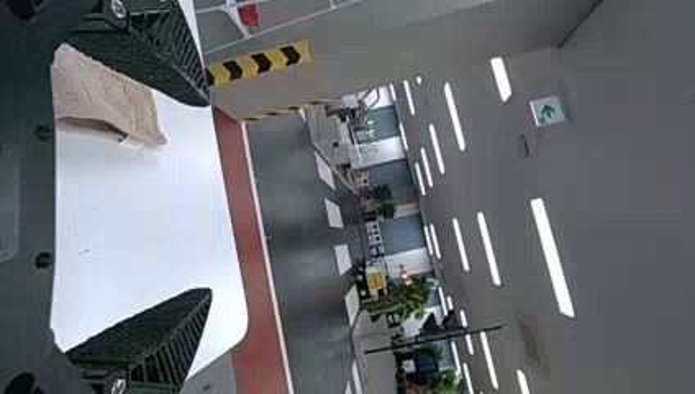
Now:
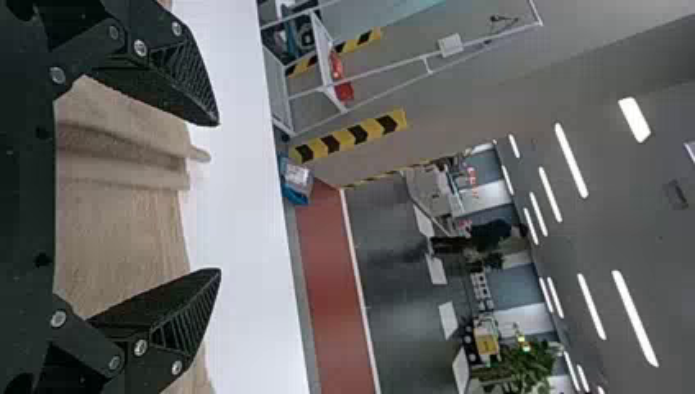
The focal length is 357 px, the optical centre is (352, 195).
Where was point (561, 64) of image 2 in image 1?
[444, 16]
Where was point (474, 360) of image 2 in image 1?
[364, 295]
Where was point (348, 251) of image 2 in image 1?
[249, 186]
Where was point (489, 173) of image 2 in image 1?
[387, 129]
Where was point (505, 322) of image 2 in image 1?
[393, 264]
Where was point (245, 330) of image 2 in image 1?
[178, 123]
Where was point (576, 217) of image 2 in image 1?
[454, 168]
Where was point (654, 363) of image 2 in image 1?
[498, 283]
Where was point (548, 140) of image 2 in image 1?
[438, 99]
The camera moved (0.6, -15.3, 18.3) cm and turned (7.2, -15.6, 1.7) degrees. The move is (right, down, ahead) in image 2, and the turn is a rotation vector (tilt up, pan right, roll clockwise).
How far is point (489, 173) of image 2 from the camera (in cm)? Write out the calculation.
Same point in image 1: (387, 129)
Lens distortion: small
Corrected for the turn = (387, 129) rotated by (-7.2, 15.6, -1.7) degrees = (488, 169)
Parallax in y = 169 - 173 = -4 px, too small to triangulate
Depth ≈ 1439.2 cm
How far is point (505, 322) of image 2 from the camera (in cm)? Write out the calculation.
Same point in image 1: (393, 264)
Lens distortion: small
Corrected for the turn = (393, 264) rotated by (-7.2, 15.6, -1.7) degrees = (504, 316)
Parallax in y = 316 - 322 = -6 px, too small to triangulate
Depth ≈ 1405.0 cm
